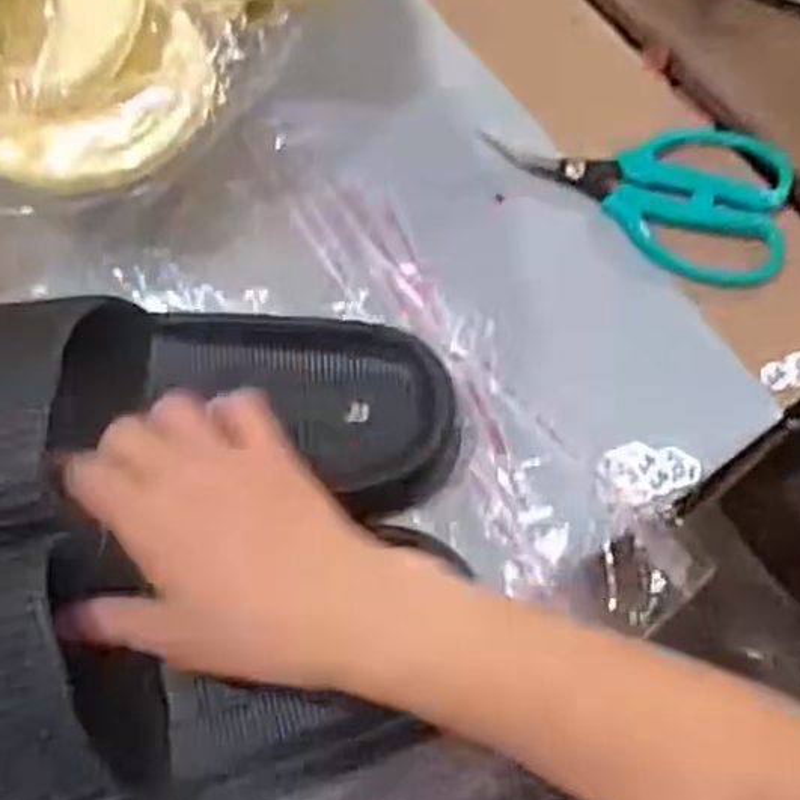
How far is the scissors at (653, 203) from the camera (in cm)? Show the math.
Edge pixels: (483, 137), (794, 174)
Real span across the view ≈ 14.9 cm
Apparent span = √((794 − 483)² + (174 − 137)²) = 313 px
Focal length ≈ 1010 px
Distance from the camera = focal length × real span ÷ apparent span = 1010 × 14.9 ÷ 313 = 48.1 cm
